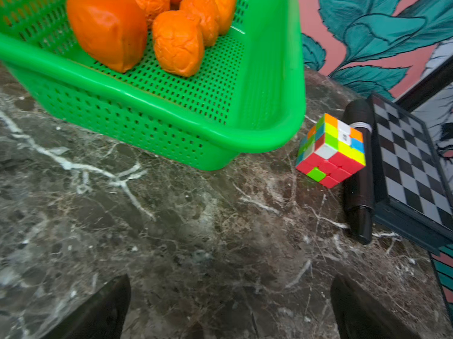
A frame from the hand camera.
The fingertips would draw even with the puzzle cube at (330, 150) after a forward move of 15.6 cm.
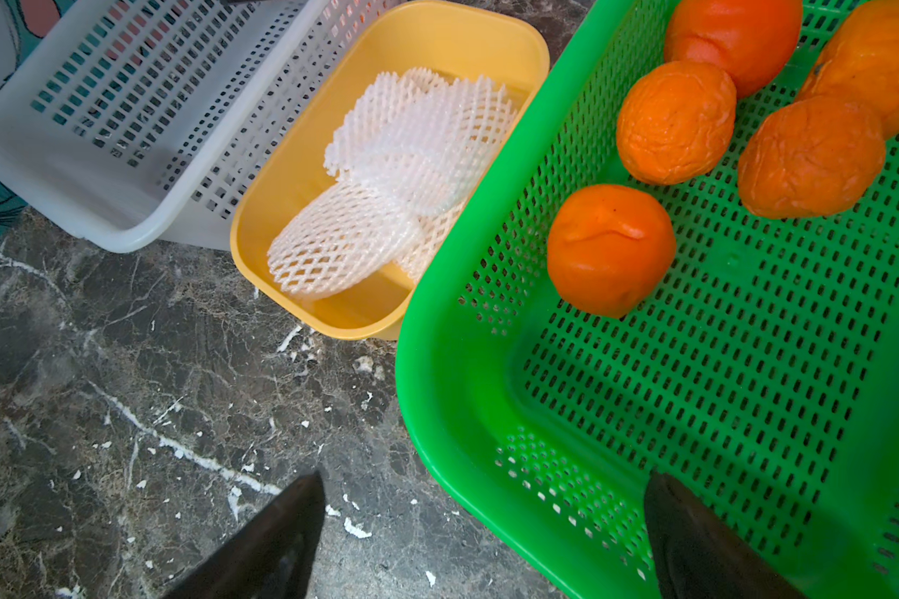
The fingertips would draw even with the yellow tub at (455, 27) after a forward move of 27.7 cm.
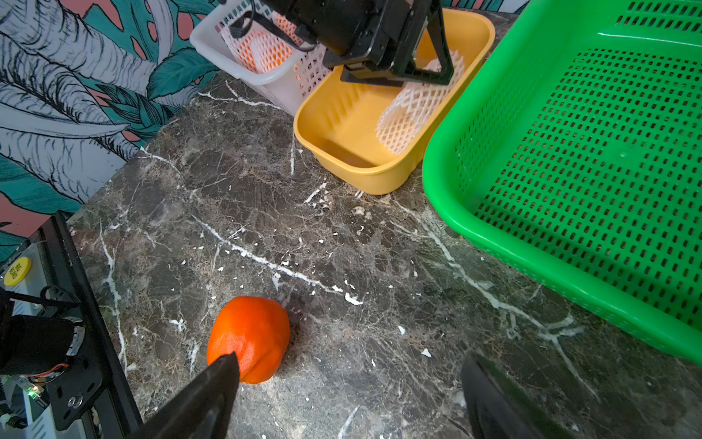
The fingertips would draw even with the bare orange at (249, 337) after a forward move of 8.8 cm.
